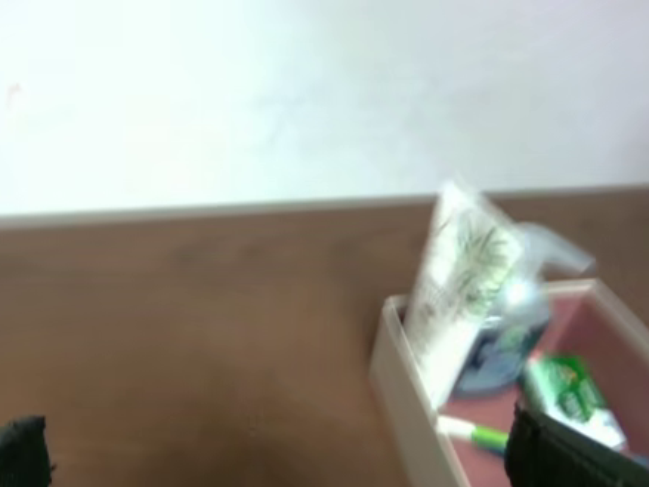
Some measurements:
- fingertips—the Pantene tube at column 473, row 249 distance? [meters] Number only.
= 0.236
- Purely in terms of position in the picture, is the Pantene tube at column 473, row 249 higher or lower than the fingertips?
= higher
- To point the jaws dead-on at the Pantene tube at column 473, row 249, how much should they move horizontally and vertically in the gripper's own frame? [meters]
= 0.125 to the right, then 0.046 down
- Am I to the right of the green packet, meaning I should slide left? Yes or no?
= no
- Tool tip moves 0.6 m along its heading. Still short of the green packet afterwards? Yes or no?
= no
